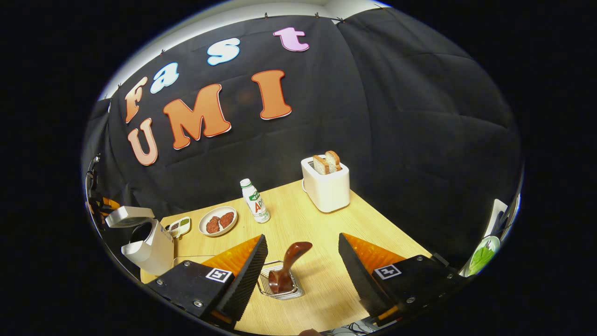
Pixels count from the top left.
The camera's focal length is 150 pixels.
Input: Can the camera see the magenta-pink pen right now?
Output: No
Input: Which sits further from the lens, the spot at column 356, row 111 or the toaster @ column 326, row 184?
Output: The spot at column 356, row 111
Input: What's the z-distance of the table @ column 322, row 224 from the camera?
Output: Around 46.1 centimetres
Input: How much distance lies between the spot at column 341, row 131 and the spot at column 280, row 158, point to point?
Output: Around 38.0 centimetres
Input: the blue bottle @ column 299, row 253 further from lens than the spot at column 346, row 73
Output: Not in the image
